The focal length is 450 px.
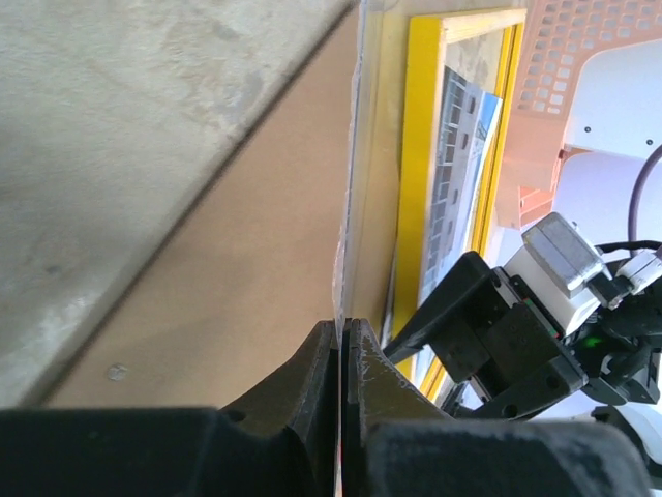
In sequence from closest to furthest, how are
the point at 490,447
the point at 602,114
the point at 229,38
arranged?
the point at 490,447 < the point at 229,38 < the point at 602,114

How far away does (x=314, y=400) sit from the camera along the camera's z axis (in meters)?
0.082

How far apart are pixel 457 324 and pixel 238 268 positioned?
19.2 cm

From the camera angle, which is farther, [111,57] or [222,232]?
[222,232]

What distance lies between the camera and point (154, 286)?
14.6cm

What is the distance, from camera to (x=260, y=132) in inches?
6.78

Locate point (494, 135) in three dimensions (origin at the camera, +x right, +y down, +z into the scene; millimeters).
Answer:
(209, -144, 550)

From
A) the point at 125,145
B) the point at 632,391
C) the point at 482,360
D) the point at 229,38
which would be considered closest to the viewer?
the point at 125,145

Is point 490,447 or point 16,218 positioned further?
point 16,218

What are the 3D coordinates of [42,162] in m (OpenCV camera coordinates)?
(-0.066, -0.020, 0.108)

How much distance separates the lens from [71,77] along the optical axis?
0.109m

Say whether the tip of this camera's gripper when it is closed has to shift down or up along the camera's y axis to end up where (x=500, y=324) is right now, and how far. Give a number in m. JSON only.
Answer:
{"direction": "down", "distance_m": 0.023}

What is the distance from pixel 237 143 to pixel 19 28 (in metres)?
0.072

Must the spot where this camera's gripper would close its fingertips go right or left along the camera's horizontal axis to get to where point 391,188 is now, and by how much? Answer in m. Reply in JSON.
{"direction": "right", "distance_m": 0.038}

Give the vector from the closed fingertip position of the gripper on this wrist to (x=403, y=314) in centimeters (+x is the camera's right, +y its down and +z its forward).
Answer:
(5.7, 2.9, 22.2)

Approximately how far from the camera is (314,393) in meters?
0.084

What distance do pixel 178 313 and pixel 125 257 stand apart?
3.2 cm

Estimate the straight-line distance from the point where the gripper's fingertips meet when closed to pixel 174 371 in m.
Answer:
0.065

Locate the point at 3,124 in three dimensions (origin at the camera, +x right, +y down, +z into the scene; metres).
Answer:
(-0.069, -0.026, 0.100)

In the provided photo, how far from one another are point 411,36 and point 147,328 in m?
0.228

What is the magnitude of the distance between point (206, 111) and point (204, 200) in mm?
29

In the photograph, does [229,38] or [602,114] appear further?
[602,114]

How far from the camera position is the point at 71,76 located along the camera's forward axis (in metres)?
0.109

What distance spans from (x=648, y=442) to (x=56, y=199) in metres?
0.573

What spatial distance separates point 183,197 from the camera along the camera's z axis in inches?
5.81

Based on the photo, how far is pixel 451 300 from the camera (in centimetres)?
29.6

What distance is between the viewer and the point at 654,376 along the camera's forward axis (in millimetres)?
353
